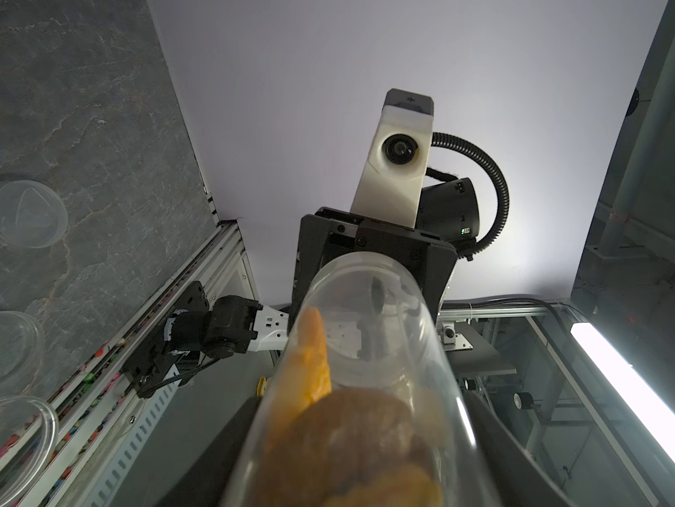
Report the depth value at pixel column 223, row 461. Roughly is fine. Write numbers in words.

three inches

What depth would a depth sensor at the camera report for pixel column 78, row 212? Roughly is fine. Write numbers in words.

fourteen inches

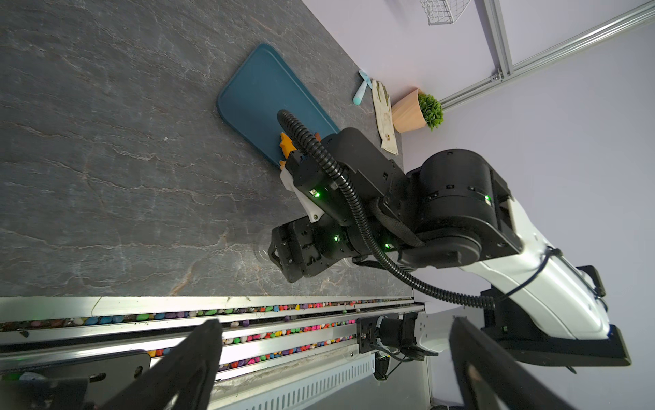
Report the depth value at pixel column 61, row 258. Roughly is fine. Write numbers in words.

nine inches

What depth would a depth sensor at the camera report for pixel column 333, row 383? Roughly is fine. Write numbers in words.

eighteen inches

